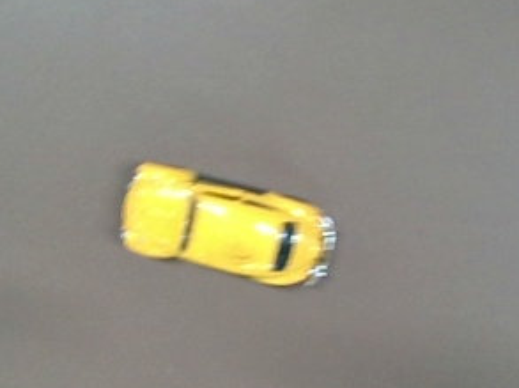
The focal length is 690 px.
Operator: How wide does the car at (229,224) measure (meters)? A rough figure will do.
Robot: 0.04 meters.
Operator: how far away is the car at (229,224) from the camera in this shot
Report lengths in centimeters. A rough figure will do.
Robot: 34 centimeters.
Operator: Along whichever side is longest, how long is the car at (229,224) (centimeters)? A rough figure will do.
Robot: 11 centimeters.
